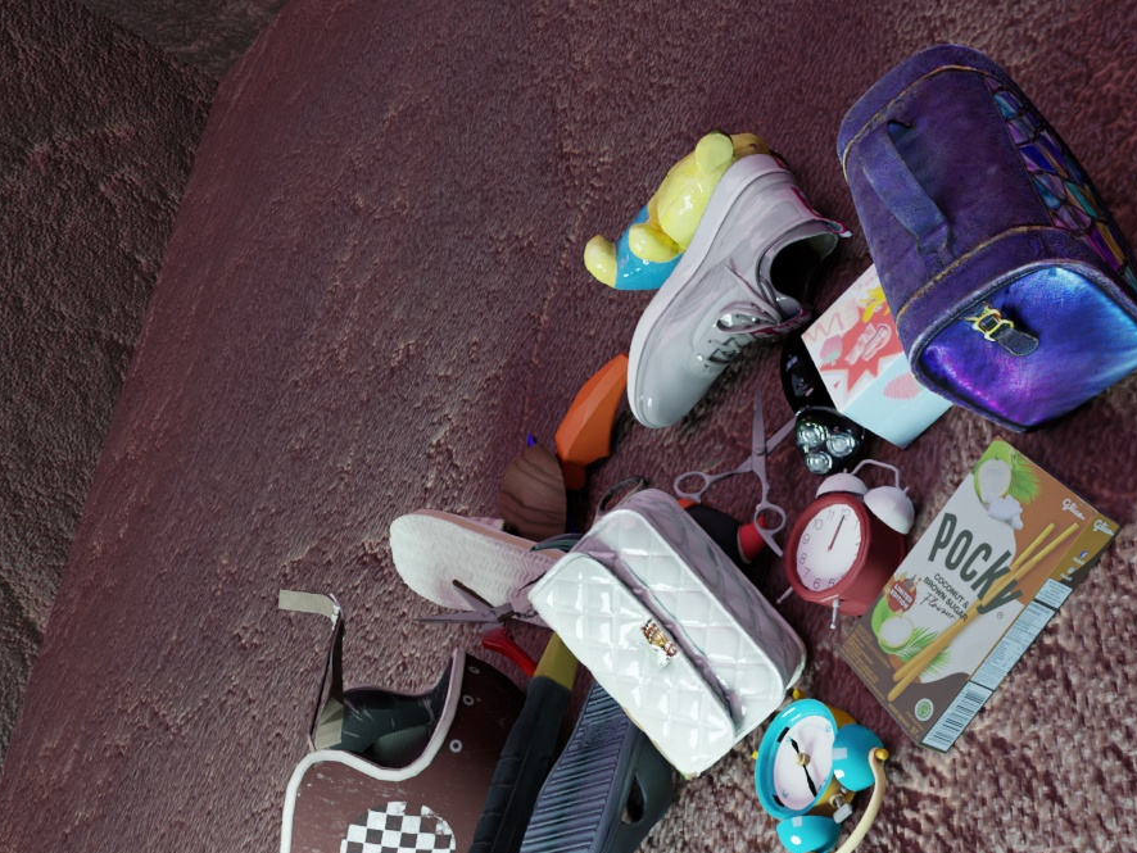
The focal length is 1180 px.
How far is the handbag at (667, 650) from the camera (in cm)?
87.5
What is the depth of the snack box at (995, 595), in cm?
77.6
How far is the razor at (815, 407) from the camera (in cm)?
93.4
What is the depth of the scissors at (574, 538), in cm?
105.5
